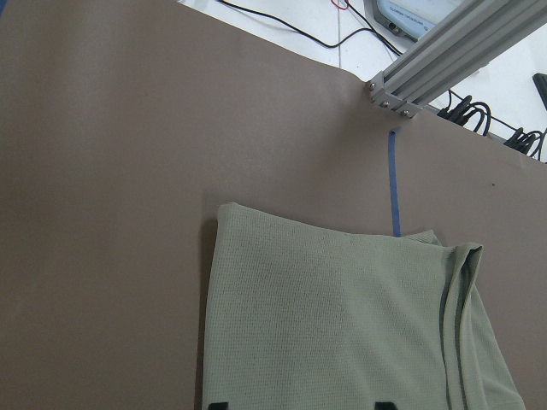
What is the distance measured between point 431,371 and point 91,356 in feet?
0.995

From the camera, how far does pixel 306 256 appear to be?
359 mm

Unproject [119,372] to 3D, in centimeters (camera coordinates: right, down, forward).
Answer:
(-10.1, 10.8, 26.0)

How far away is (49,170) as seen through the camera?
0.281 meters

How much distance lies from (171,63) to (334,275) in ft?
0.801

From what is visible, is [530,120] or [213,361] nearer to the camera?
[213,361]

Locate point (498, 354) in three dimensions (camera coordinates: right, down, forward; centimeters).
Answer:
(24.7, 16.1, 43.5)

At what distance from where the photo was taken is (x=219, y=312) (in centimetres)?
30.2

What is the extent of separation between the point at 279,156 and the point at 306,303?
0.140 meters

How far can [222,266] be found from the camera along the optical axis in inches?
12.44

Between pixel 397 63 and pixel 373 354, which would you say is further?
pixel 397 63

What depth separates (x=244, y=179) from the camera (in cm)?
35.7

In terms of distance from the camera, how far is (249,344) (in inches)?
12.01

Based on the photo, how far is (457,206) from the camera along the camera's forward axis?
0.492 m

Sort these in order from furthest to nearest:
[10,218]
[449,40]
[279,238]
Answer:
1. [449,40]
2. [279,238]
3. [10,218]

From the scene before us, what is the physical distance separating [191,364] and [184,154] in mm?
167

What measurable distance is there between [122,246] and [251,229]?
10.5 centimetres

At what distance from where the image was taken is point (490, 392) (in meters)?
0.408

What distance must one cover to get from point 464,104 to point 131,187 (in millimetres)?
550

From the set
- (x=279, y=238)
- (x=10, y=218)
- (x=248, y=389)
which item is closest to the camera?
(x=10, y=218)

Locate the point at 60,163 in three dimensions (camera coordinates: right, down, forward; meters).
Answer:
(-0.154, -0.032, 0.286)

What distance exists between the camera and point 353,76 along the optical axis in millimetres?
474
